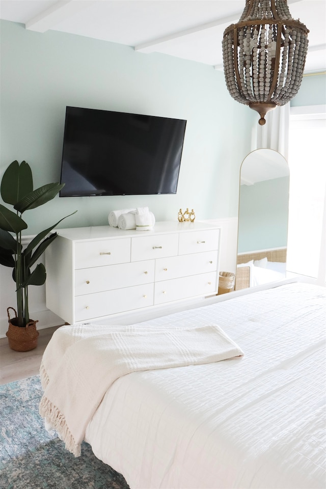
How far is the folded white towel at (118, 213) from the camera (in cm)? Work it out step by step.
Edges: (113, 227), (133, 208)
Physical size ≈ 23.2 cm
Apparent size = √((133 − 113)² + (227 − 208)²) = 28 px
Focal length ≈ 440 px
Distance = focal length × physical size / apparent size = 440 × 23.2 / 28 = 364.6 cm
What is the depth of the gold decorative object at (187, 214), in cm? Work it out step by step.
Edges: (177, 215), (195, 215)
Physical size ≈ 17.1 cm
Apparent size = 195 − 177 = 18 px
Distance = focal length × physical size / apparent size = 440 × 17.1 / 18 = 418.0 cm
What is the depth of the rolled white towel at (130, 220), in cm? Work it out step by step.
Edges: (118, 222), (155, 218)
Physical size ≈ 30.8 cm
Apparent size = √((155 − 118)² + (222 − 218)²) = 37 px
Distance = focal length × physical size / apparent size = 440 × 30.8 / 37 = 366.3 cm
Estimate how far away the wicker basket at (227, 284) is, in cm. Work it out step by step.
Edges: (224, 271), (224, 293)
Physical size ≈ 22.8 cm
Apparent size = 293 − 271 = 22 px
Distance = focal length × physical size / apparent size = 440 × 22.8 / 22 = 456.0 cm
